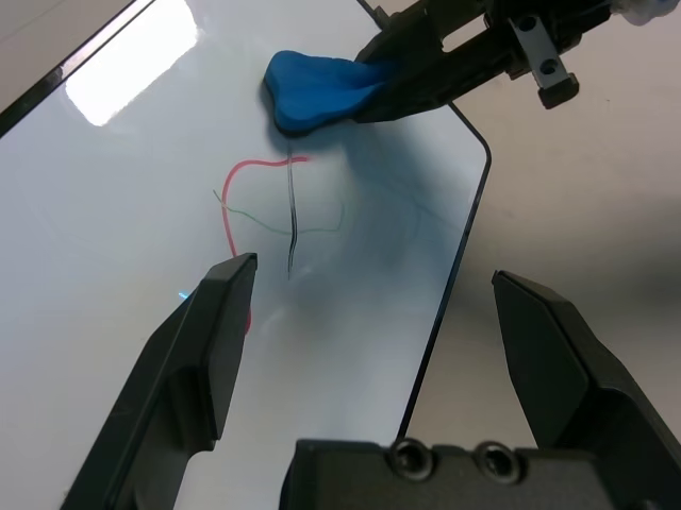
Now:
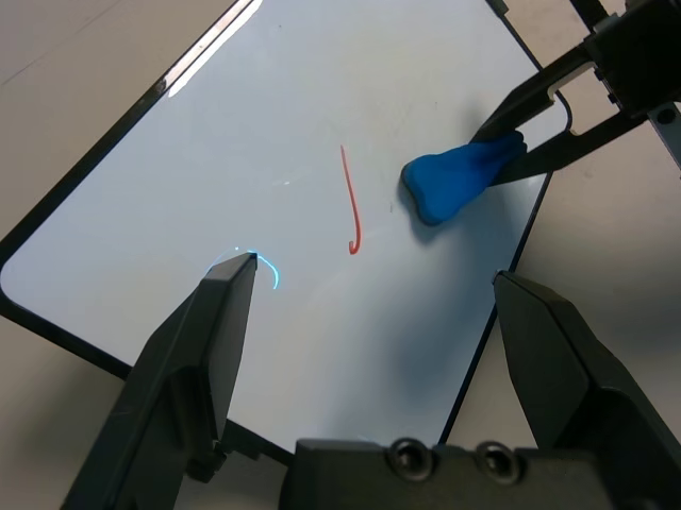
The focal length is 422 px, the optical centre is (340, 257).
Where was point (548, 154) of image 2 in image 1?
moved
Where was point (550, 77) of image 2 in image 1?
moved
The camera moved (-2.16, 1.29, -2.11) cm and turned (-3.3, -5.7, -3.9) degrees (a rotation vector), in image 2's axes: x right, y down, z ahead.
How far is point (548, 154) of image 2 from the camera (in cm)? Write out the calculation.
Match in image 1: it moved, so can't triangulate
Depth by eye ≈ 21.9 cm
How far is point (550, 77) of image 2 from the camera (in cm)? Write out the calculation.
Match in image 1: it moved, so can't triangulate
Depth by eye ≈ 20.9 cm
